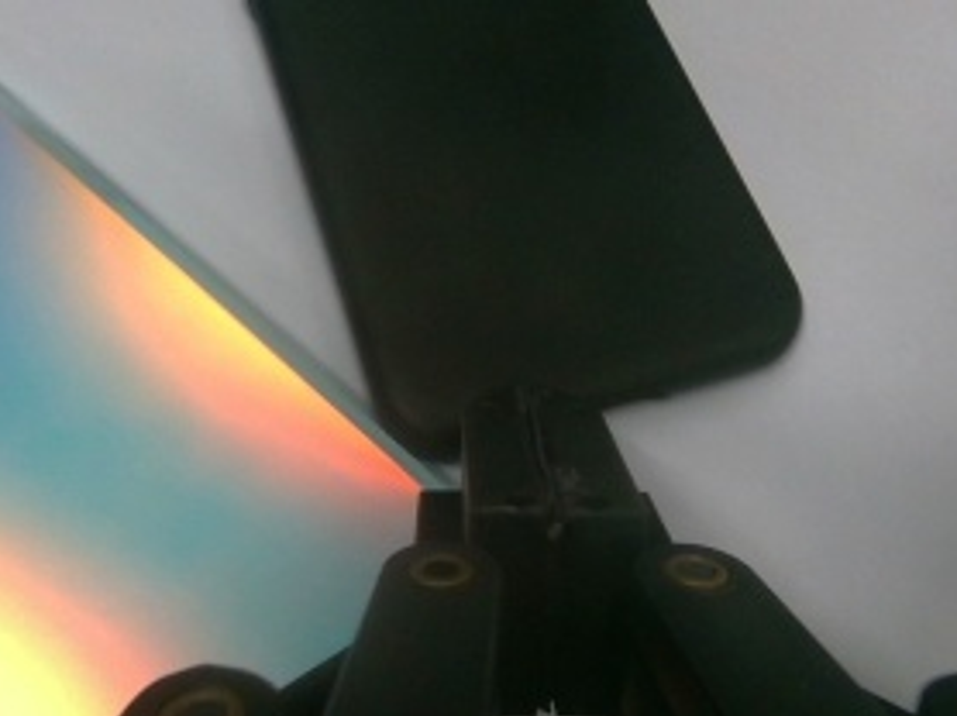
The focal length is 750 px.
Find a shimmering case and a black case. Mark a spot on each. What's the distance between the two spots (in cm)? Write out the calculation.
Shimmering case: pixel (63, 504), depth ≈ 11.5 cm
Black case: pixel (555, 253), depth ≈ 12.7 cm
Gap in the image plane ≈ 8.8 cm
Depth gap = 12.7 − 11.5 = 1.2 cm
Distance = √(gap in the image plane² + depth gap²) = √(8.8² + 1.2²) = 8.9 cm
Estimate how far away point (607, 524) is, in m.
0.074
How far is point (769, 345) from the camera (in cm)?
12.6
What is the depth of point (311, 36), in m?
0.138
